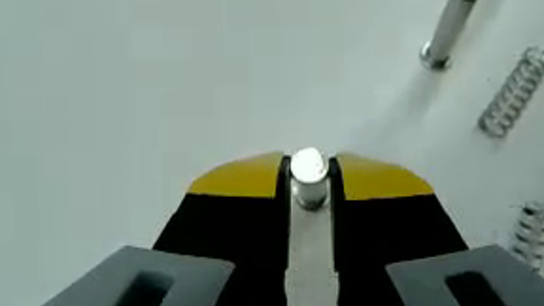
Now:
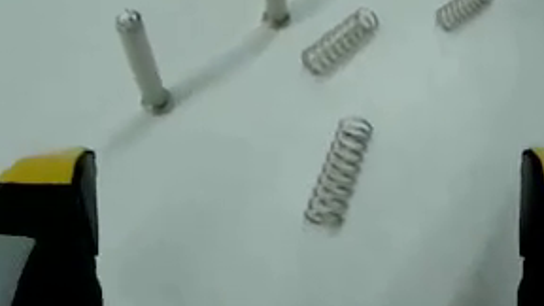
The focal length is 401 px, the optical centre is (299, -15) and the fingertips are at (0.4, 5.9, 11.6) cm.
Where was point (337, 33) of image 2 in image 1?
[512, 86]
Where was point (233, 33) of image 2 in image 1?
[376, 71]
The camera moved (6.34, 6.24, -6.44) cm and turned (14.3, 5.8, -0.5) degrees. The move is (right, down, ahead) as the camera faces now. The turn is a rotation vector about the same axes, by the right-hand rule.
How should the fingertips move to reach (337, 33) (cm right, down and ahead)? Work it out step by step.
Same point in image 1: (512, 86)
Lens distortion: significant, but it mostly cancels in the depth
Corrected for the turn = (512, 86) rotated by (-14.3, -5.8, 0.5) degrees = (479, 196)
Parallax in y = 196 - 33 = 163 px
Pixels from centre = 196 - (-15) = 211 px
Depth = (focal length · move down - pixels from centre · move ahead) / parallax = (401 · 6.24 - 211 · (-6.44)) / 163 = (2502.24 - (-1358.84)) / 163 = 3861.08 / 163 = 23.7 cm
Right of the camera = (x - centre x) · depth / focal length = (337 - 299) · 23.7 / 401 = 2.2 cm
Down from the camera = (y - centre y) · depth / focal length = (33 - (-15)) · 23.7 / 401 = 2.8 cm
Offset = (right, down, depth) - fingertips = (2.2, 2.8, 23.7) - (0.4, 5.9, 11.6) = (1.8, -3.1, 12.1) cm
Would the fingertips close on that exact spot? no
